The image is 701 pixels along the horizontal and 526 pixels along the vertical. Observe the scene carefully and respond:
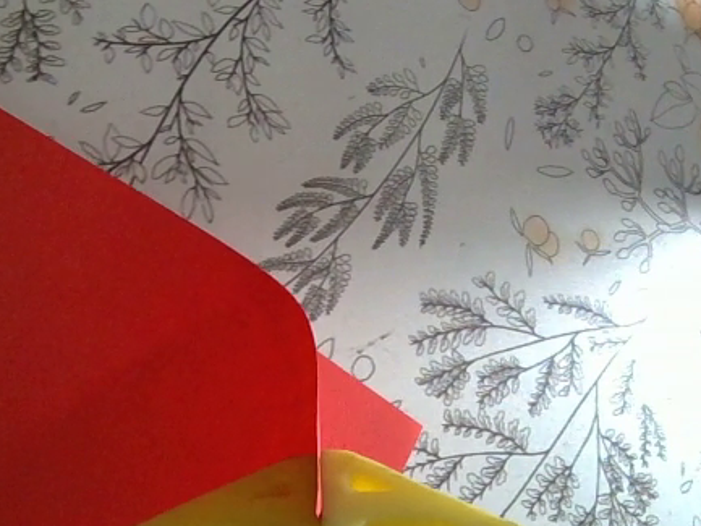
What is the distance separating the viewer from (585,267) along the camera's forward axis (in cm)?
19.0

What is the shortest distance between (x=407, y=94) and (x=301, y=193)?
0.045 metres

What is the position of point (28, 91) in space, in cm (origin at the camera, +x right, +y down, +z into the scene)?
(-6.9, -3.7, 12.9)

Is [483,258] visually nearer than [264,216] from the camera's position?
No

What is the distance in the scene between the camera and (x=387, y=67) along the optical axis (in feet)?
0.570

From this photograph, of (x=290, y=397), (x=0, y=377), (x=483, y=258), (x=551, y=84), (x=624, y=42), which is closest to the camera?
(x=0, y=377)

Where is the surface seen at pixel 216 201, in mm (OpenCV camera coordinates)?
(-31, -14, 143)

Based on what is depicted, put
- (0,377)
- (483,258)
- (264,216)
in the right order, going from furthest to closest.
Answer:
(483,258) > (264,216) > (0,377)

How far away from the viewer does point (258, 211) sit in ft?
0.483

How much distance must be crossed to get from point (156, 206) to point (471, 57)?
109 mm

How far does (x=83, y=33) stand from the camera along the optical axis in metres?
0.137

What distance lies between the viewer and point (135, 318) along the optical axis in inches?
4.66

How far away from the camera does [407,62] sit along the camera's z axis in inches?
6.98

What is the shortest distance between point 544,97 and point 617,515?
122 millimetres

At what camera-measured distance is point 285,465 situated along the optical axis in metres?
0.086

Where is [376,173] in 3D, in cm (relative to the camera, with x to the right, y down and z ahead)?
(0.7, -2.3, 16.4)

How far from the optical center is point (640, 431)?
0.609 ft

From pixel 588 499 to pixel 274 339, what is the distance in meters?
0.102

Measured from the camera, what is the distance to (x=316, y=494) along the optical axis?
0.254ft

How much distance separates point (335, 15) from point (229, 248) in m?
0.076

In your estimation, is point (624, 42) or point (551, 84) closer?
point (551, 84)

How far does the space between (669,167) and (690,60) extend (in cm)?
5.0

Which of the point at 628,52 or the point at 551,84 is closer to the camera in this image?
the point at 551,84
